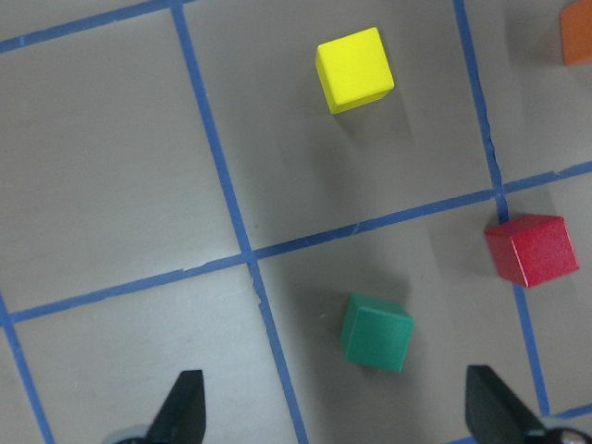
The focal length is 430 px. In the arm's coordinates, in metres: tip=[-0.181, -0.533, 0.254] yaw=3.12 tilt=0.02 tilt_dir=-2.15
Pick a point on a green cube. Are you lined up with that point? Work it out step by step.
Green cube: pixel (376, 330)
Going straight down, the gripper lands at: (308, 261)
Offset right in the picture ≈ 0.055 m
Offset up in the picture ≈ -0.051 m
Picture right, in the arm's axes = (cos(yaw), sin(yaw)) = (cos(3.12), sin(3.12)) = (-1.000, 0.022)
Picture up, in the arm's axes = (-sin(yaw), cos(yaw)) = (-0.022, -1.000)
Move = offset right × picture right + offset up × picture up = 0.055 × (-1.000, 0.022) + (-0.051) × (-0.022, -1.000) = (-0.054, 0.052) m
Goal = tip + move = (-0.181, -0.533) + (-0.054, 0.052) = (-0.235, -0.481) m
Length of the move = √((-0.054)² + 0.052²) = 0.075 m
Lined up (within 0.02 m)? 0.075 ≥ 0.02, so no
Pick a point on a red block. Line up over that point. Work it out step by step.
Red block: pixel (531, 249)
Going straight down, the gripper lands at: (308, 261)
Offset right in the picture ≈ 0.186 m
Offset up in the picture ≈ 0.016 m
Picture right, in the arm's axes = (cos(yaw), sin(yaw)) = (cos(3.12), sin(3.12)) = (-1.000, 0.022)
Picture up, in the arm's axes = (-sin(yaw), cos(yaw)) = (-0.022, -1.000)
Move = offset right × picture right + offset up × picture up = 0.186 × (-1.000, 0.022) + 0.016 × (-0.022, -1.000) = (-0.186, -0.012) m
Goal = tip + move = (-0.181, -0.533) + (-0.186, -0.012) = (-0.367, -0.545) m
Length of the move = √((-0.186)² + (-0.012)²) = 0.186 m
Lined up already (within 0.02 m)? 0.186 ≥ 0.02, so no
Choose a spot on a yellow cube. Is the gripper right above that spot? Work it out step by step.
Yellow cube: pixel (352, 64)
Going straight down, the gripper lands at: (308, 261)
Offset right in the picture ≈ 0.035 m
Offset up in the picture ≈ 0.169 m
Picture right, in the arm's axes = (cos(yaw), sin(yaw)) = (cos(3.12), sin(3.12)) = (-1.000, 0.022)
Picture up, in the arm's axes = (-sin(yaw), cos(yaw)) = (-0.022, -1.000)
Move = offset right × picture right + offset up × picture up = 0.035 × (-1.000, 0.022) + 0.169 × (-0.022, -1.000) = (-0.039, -0.168) m
Goal = tip + move = (-0.181, -0.533) + (-0.039, -0.168) = (-0.220, -0.701) m
Length of the move = √((-0.039)² + (-0.168)²) = 0.172 m
Lined up (within 0.02 m)? 0.172 ≥ 0.02, so no
